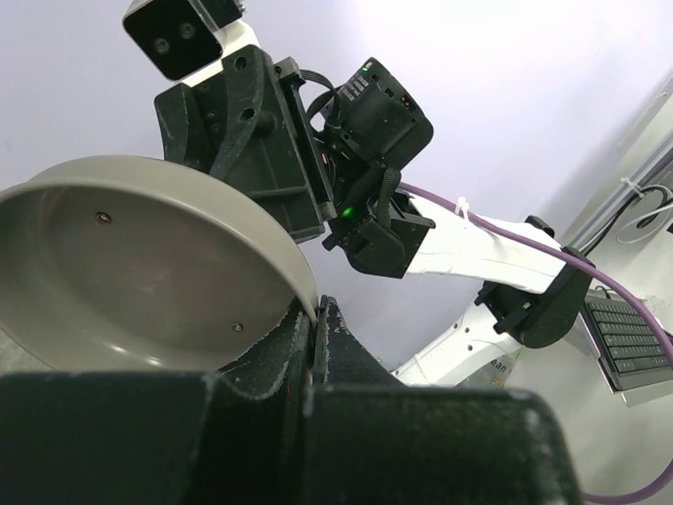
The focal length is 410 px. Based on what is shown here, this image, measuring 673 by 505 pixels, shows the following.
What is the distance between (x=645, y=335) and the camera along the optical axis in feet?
2.314

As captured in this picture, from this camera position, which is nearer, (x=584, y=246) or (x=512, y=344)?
(x=512, y=344)

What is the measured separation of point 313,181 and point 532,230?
0.298 meters

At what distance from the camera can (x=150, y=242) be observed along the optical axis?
141 mm

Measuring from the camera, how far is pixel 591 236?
0.723 m

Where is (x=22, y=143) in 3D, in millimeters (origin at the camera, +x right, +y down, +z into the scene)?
(-531, -189, 691)

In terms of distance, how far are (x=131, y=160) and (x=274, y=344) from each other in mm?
61

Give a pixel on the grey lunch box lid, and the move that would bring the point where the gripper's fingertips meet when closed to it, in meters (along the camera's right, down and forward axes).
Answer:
[137,263], offset (-0.066, -0.015, -0.001)

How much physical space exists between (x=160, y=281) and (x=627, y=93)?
0.794m

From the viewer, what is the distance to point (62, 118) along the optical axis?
0.671m

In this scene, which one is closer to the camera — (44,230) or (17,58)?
(44,230)

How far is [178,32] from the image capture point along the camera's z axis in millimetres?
227

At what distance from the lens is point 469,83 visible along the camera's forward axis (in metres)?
0.658

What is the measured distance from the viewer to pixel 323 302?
0.136 meters

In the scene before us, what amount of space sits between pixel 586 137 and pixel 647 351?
374 millimetres

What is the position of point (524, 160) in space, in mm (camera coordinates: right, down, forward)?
(333, -167, 721)

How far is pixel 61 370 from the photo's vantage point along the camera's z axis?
0.153m

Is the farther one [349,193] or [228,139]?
[349,193]
